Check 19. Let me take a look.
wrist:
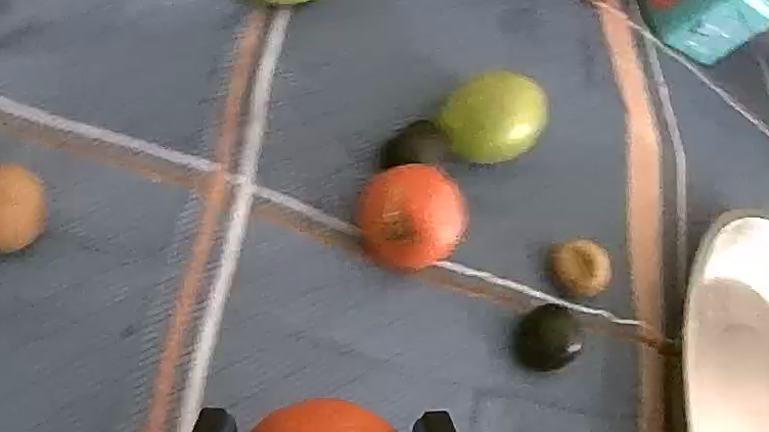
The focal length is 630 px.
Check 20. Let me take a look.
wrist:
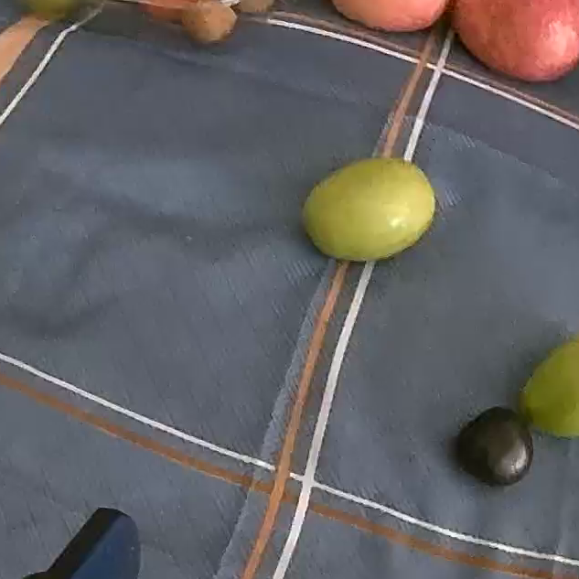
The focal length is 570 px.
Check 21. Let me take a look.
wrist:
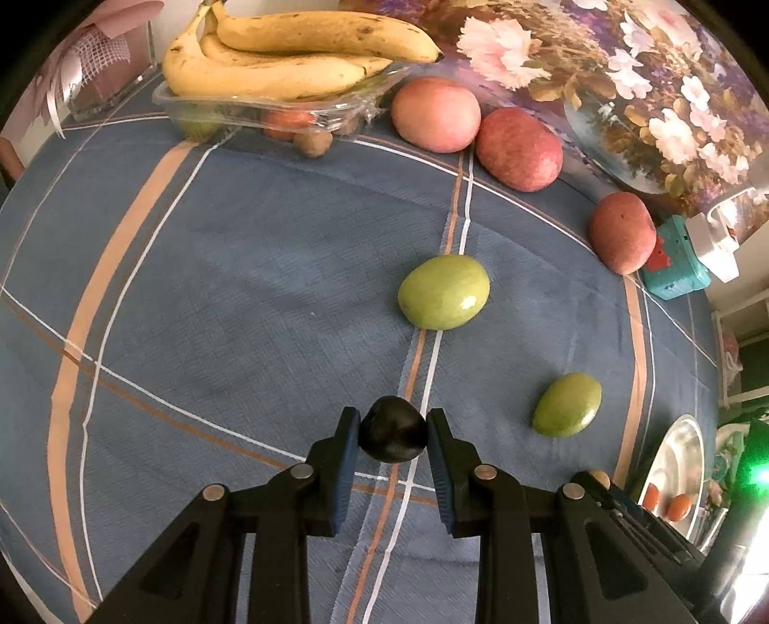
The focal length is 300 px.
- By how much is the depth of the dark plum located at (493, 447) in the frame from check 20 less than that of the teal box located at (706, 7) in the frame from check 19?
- 15.5 cm
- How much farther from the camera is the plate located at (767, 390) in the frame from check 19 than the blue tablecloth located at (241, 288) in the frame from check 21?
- 15.5 cm
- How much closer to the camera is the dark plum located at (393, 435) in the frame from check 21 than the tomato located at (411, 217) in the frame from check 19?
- 10.2 cm
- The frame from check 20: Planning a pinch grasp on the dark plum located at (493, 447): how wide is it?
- Roughly 2.9 cm
